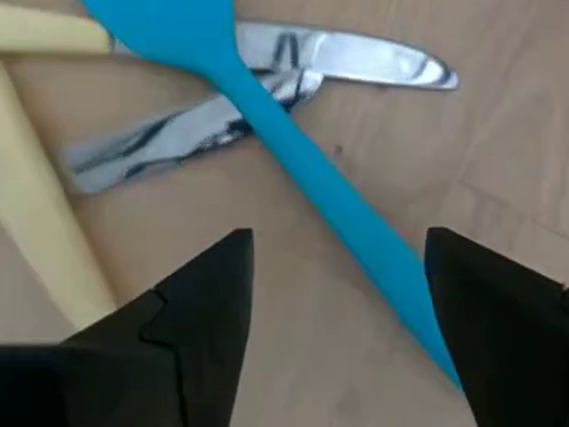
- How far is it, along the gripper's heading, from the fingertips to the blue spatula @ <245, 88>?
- About 2.0 inches, forward only.
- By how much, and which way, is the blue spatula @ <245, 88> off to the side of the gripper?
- 1.0 inches to the left, approximately.
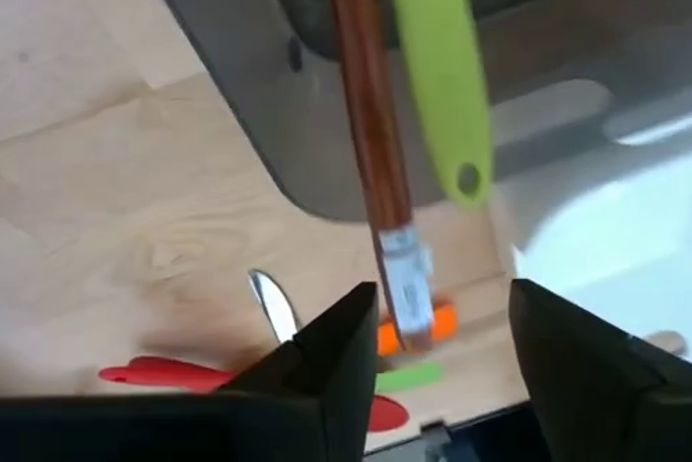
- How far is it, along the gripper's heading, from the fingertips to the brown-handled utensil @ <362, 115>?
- About 0.5 inches, forward only.
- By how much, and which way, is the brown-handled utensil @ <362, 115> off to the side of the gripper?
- 0.7 inches to the left, approximately.
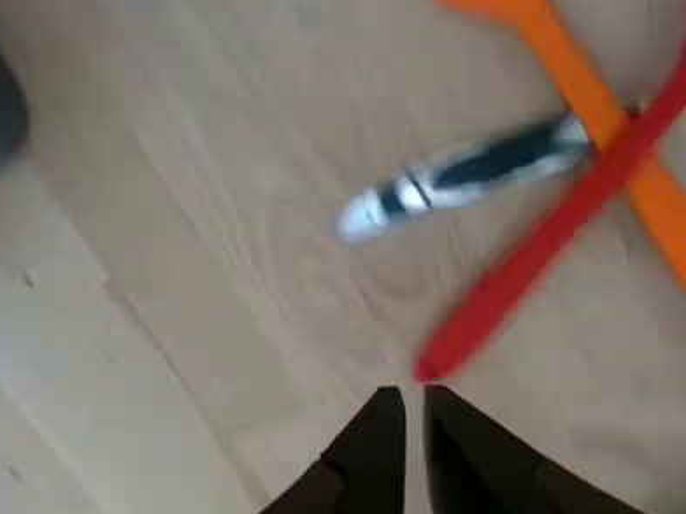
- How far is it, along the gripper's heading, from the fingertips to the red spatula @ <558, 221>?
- About 3.8 inches, forward only.
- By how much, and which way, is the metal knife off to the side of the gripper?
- 1.2 inches to the right, approximately.
